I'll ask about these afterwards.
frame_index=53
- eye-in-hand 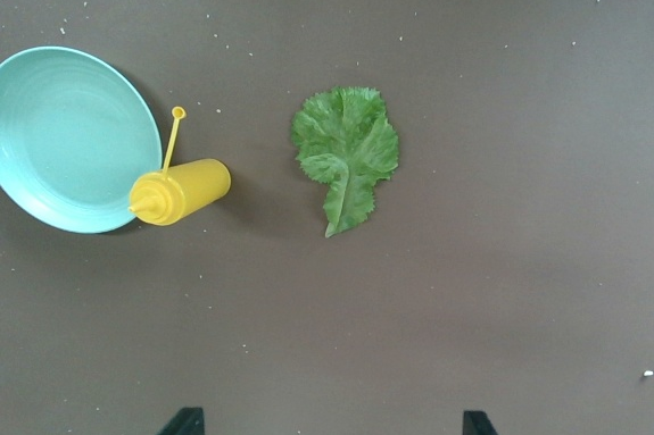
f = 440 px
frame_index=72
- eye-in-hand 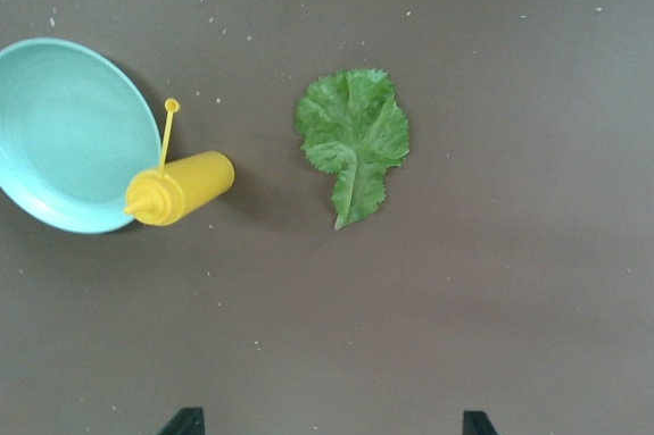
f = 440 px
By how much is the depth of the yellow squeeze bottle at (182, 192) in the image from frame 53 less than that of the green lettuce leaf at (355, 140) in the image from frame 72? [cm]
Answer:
8.5 centimeters
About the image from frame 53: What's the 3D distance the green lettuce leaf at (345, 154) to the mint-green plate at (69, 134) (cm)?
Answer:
Around 31.5 centimeters
